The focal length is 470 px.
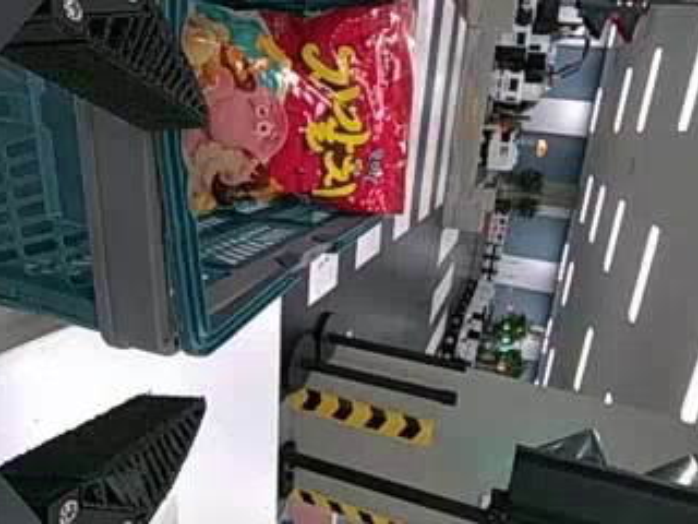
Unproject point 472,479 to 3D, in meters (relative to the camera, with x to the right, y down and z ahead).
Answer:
(0.640, 1.127, 2.407)

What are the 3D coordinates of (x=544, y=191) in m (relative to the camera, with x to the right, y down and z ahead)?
(5.583, -2.027, 13.127)

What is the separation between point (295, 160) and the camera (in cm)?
36.6

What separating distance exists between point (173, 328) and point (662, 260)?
6.14 m

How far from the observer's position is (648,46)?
300.36 inches

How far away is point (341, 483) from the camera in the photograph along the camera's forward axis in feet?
8.84

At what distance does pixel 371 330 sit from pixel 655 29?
7440mm

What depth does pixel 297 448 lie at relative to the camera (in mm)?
2752

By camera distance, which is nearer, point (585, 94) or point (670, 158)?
point (670, 158)

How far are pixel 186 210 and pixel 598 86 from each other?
14339 mm

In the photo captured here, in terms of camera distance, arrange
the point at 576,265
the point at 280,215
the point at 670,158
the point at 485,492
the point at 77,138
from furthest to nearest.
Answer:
the point at 576,265 → the point at 670,158 → the point at 485,492 → the point at 280,215 → the point at 77,138

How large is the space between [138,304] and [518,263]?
1458.2cm

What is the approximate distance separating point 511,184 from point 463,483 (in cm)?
1213.6

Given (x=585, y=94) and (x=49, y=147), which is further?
(x=585, y=94)

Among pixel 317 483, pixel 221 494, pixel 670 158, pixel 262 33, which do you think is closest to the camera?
pixel 262 33

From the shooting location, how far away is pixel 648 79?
284.59 inches

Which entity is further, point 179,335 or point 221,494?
point 221,494

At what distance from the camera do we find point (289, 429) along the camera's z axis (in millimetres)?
2686

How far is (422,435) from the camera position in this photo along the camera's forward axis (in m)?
2.43

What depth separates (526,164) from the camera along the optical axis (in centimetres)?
1310.9

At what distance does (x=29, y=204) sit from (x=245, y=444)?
480mm

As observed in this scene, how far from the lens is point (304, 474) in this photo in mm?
2776

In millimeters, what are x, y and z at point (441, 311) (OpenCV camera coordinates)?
(1613, 851, 8108)
